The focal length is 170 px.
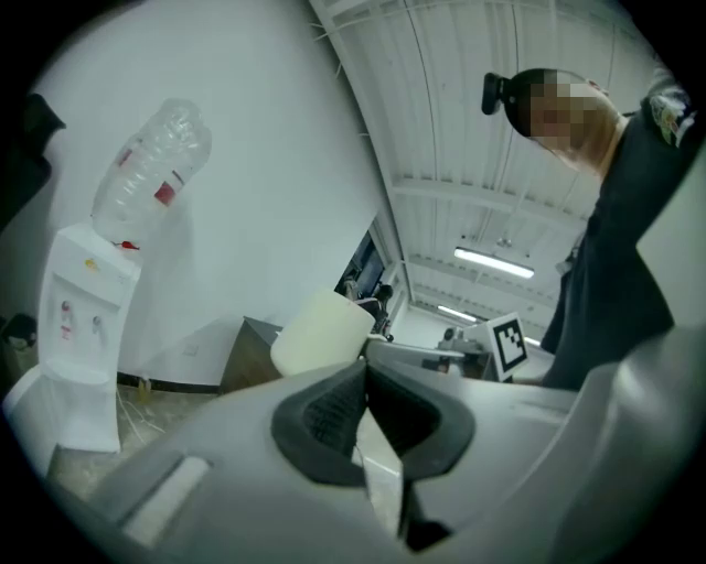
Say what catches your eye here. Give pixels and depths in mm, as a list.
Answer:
- cup (319, 335): 145 mm

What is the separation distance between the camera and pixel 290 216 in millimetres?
1116

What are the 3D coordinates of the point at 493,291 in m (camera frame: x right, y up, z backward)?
(2.882, -0.254, -2.993)

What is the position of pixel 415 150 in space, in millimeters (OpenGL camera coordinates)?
(622, 1435, -1516)

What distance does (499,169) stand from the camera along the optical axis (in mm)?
1179

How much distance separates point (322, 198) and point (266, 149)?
59.9cm

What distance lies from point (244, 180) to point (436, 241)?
2.893 metres

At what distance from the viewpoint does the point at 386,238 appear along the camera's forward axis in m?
2.981

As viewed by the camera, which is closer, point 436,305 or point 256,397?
point 256,397

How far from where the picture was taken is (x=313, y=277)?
1.523 metres

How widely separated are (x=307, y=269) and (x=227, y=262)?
0.671m

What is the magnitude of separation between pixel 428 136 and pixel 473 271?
2651 mm

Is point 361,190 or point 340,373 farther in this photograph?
point 361,190

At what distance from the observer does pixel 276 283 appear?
3.875 feet

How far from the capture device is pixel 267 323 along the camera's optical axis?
3.423 feet

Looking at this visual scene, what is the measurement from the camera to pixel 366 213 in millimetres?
1984

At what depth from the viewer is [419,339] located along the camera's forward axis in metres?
4.607

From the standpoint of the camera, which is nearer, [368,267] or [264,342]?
[264,342]
